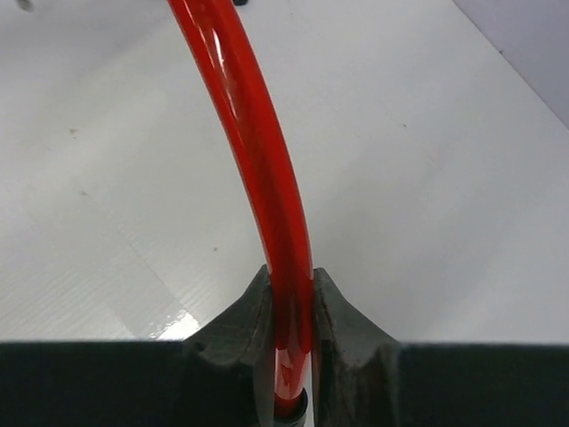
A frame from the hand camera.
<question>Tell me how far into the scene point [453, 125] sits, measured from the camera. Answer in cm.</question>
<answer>43.4 centimetres.</answer>
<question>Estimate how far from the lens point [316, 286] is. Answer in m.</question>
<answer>I'd estimate 0.119 metres.</answer>
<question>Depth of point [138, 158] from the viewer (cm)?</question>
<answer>Point [138, 158] sits about 37.5 centimetres away.</answer>
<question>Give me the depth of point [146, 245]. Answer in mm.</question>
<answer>I'd say 360 millimetres.</answer>
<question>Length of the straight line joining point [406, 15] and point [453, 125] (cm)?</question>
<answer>14.1 centimetres</answer>
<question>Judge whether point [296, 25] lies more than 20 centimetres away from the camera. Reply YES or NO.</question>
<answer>YES</answer>
